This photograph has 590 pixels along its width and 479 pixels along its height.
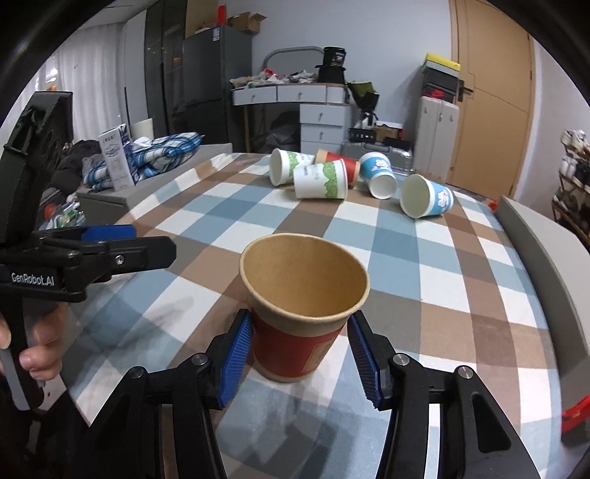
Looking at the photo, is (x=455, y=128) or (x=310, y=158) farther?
(x=455, y=128)

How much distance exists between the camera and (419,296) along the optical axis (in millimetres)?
214

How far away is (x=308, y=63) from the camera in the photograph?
150.0 centimetres

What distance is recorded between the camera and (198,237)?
0.945 ft

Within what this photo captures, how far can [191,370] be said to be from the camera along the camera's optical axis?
68 millimetres

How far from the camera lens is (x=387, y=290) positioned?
0.221 metres

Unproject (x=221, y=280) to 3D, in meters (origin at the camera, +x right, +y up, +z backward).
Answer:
(-0.084, -0.026, -0.226)

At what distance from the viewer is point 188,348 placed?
0.163 meters

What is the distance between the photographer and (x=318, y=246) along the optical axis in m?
0.148

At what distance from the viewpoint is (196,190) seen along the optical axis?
414 mm

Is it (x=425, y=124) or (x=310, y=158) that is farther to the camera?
(x=425, y=124)

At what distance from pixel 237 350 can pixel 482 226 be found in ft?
1.545

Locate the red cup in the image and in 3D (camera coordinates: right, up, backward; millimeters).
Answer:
[304,306], at (2, -38, -167)

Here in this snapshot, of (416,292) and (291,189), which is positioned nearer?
(416,292)

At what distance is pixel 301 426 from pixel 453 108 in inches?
68.72

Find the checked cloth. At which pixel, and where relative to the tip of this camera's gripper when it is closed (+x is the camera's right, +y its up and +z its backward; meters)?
(423, 287), offset (0.133, 0.002, -0.094)

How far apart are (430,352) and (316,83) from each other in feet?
5.789

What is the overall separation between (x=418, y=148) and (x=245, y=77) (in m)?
1.587

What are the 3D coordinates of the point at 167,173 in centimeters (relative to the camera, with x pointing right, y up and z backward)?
(-28.0, 17.2, -39.1)
